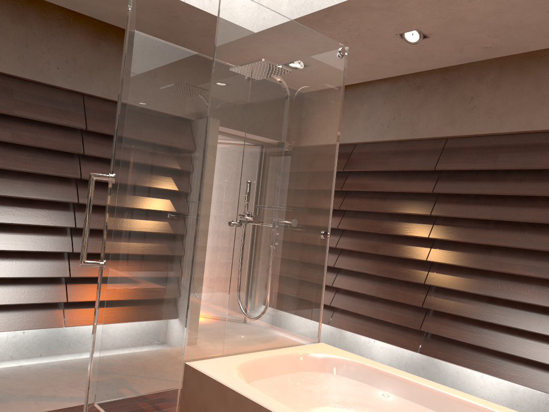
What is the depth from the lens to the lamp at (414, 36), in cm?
323.4
